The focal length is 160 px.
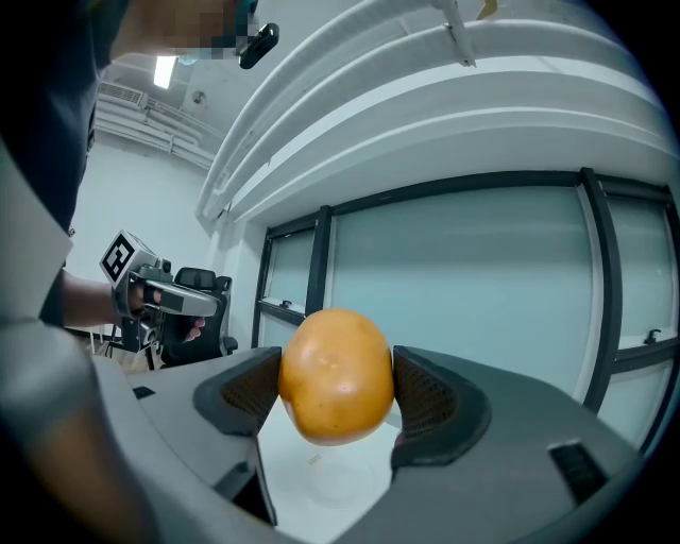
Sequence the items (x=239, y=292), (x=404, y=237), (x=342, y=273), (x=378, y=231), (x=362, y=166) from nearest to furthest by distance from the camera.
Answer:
(x=362, y=166) → (x=404, y=237) → (x=378, y=231) → (x=342, y=273) → (x=239, y=292)

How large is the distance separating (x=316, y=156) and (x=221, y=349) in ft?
5.465

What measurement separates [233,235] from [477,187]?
101.52 inches

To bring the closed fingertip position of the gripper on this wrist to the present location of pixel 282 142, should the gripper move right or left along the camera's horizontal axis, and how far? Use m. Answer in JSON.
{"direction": "left", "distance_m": 0.341}

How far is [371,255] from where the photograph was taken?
1016mm

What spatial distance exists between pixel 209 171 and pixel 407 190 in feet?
5.447

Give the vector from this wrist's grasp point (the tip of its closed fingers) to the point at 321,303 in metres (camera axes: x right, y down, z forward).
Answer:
(-0.113, 0.199, 1.061)

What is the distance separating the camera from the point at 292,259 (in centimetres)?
155.2

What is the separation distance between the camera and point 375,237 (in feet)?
3.337

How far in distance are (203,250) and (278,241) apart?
145.9 cm

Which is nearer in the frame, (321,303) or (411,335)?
(411,335)

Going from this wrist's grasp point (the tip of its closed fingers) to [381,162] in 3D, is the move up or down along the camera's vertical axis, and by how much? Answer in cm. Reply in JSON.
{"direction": "up", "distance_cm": 59.1}

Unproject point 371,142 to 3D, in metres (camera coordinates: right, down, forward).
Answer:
(0.179, -0.672, 0.709)

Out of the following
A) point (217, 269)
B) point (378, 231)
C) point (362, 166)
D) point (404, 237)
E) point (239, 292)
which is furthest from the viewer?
point (217, 269)

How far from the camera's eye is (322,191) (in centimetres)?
103.4

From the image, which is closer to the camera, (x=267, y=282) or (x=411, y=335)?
(x=411, y=335)

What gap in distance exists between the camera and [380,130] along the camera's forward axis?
686 millimetres

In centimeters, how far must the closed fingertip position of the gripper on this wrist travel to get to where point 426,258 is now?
85.1

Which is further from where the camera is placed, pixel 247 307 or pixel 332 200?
pixel 247 307

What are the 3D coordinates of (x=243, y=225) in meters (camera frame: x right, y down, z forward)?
(-1.105, -0.516, 1.695)

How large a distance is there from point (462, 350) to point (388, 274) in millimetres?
565

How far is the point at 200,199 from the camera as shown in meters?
1.507

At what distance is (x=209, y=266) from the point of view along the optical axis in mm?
1837

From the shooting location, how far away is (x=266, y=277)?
5.798 ft

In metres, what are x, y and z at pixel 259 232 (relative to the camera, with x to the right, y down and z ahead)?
(-0.925, -0.444, 1.766)

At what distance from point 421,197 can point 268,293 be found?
174.2cm

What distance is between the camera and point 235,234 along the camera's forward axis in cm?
188.5
